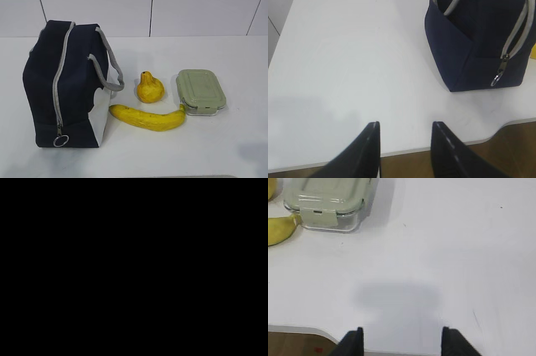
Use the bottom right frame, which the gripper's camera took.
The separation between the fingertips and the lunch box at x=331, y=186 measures 0.302 meters.
